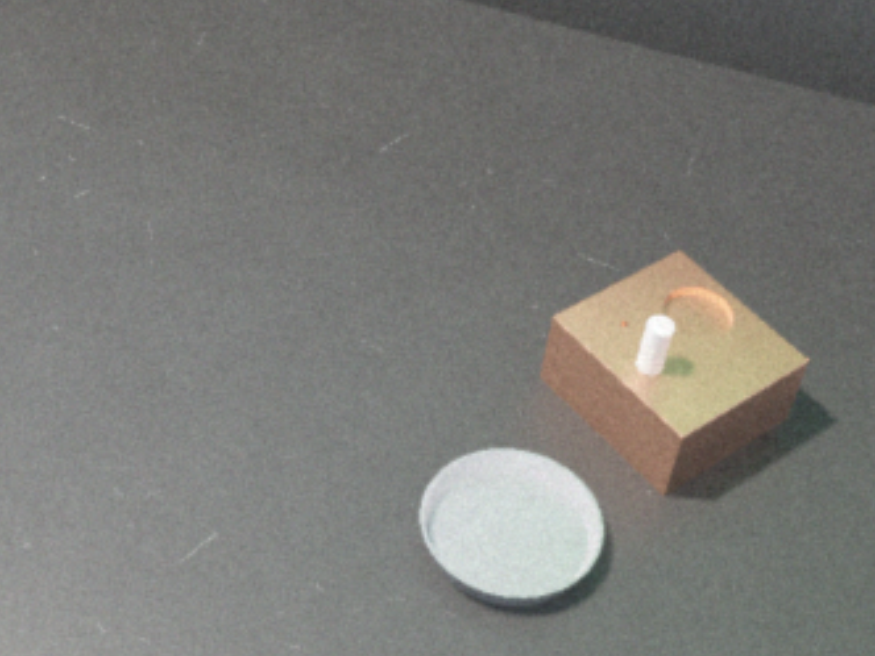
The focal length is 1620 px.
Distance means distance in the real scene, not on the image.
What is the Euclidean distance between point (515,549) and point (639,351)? 13.5cm
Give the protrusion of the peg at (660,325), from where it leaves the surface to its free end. 3.3cm
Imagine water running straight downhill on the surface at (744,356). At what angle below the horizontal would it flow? 0°
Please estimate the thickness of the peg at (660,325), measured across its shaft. 1.5cm
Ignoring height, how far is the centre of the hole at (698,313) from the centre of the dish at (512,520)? 17.0cm
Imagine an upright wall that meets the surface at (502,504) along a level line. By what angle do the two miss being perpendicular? 0°
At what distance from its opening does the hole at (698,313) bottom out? 0.6cm
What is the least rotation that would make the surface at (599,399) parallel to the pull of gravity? 0°
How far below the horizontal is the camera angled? 46°
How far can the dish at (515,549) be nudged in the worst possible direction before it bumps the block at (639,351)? 4.2cm
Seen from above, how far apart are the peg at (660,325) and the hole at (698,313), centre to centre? 5.5cm
